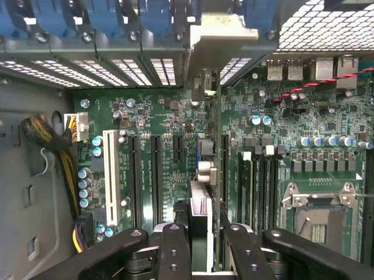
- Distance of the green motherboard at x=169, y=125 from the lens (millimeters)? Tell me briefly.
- About 215 millimeters from the camera.
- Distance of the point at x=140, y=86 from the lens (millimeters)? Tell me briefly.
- About 203 millimeters from the camera.
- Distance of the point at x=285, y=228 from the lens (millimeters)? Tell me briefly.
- About 222 millimeters from the camera.
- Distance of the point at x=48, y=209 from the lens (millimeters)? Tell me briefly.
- About 182 millimeters from the camera.
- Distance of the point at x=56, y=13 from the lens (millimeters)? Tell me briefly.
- About 88 millimeters from the camera.
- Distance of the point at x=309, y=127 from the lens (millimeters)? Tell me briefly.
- About 217 millimeters from the camera.
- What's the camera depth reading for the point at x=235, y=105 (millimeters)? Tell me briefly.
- Around 214 millimeters.
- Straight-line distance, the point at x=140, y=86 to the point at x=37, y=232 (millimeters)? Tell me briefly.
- roughly 140 millimeters
